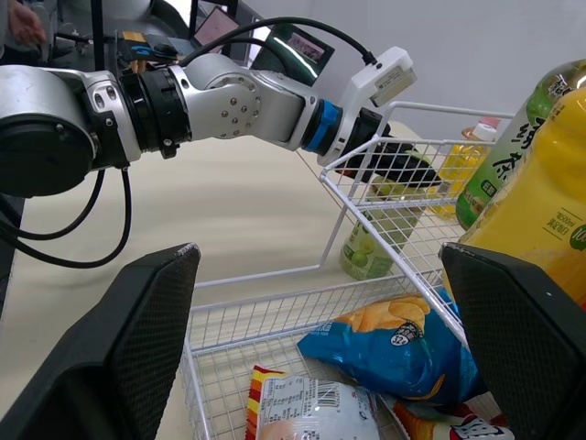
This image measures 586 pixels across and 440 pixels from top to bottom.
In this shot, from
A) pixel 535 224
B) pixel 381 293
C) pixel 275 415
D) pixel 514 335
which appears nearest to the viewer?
pixel 514 335

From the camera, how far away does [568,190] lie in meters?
0.160

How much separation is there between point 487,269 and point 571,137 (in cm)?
12.4

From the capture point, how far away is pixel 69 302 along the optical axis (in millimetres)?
306

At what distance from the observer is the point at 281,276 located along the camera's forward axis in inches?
15.27

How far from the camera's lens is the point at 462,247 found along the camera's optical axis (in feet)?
0.319

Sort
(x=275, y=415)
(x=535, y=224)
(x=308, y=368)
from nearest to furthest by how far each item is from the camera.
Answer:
(x=535, y=224)
(x=275, y=415)
(x=308, y=368)

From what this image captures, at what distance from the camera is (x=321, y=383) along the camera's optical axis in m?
0.255

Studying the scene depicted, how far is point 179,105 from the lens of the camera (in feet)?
0.872

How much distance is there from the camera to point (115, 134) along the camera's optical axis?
0.253 metres

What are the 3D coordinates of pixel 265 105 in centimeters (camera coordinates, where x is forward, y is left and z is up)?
(30.2, 2.4, 10.0)

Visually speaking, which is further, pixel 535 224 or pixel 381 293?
pixel 381 293

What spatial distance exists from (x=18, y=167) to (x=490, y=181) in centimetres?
31.2

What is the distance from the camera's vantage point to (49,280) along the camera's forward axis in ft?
1.041

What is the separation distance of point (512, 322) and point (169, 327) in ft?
0.237

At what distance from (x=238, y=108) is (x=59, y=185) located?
0.141 meters

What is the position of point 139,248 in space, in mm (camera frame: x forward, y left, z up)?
(366, 158, -26)

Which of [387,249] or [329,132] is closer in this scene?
[387,249]

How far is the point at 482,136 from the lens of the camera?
0.511 meters

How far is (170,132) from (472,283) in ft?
0.805

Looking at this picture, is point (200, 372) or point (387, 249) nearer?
point (387, 249)

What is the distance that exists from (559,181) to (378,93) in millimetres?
190

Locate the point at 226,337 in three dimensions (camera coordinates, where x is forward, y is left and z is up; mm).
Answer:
(315, 59, -101)
